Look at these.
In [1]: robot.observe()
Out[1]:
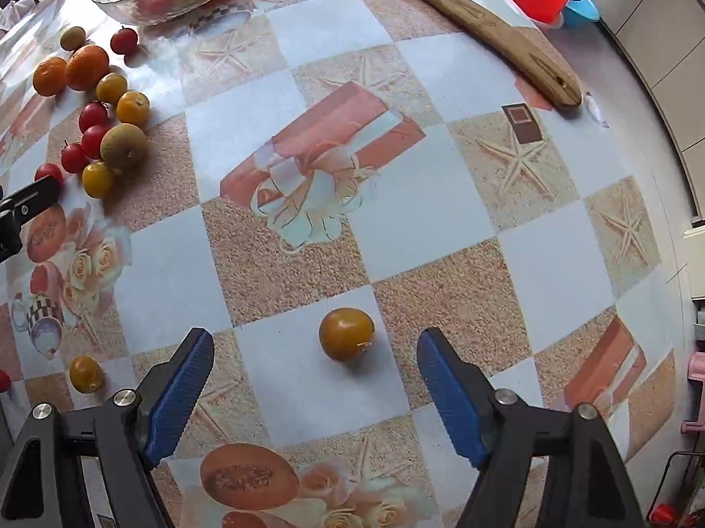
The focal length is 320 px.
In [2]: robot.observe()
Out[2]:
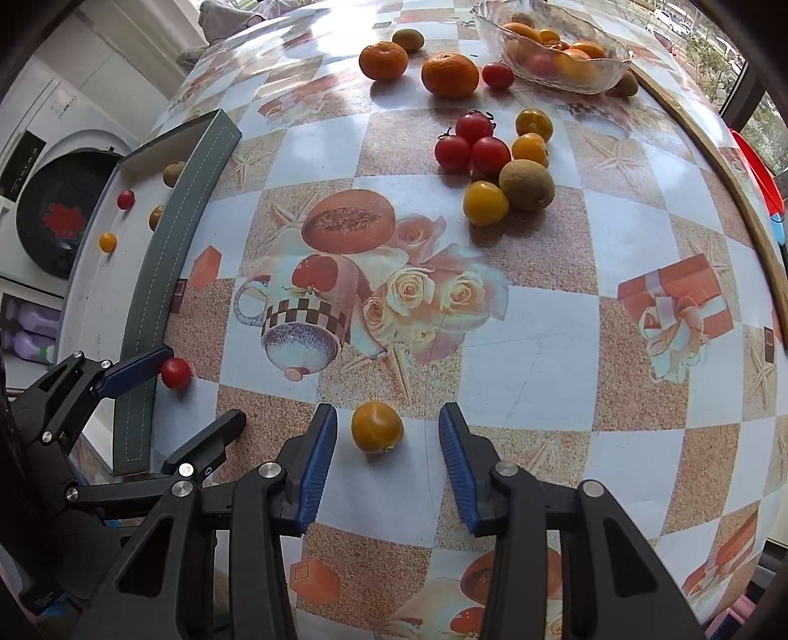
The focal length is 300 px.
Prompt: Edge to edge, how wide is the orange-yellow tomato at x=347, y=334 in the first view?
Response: 0.023 m

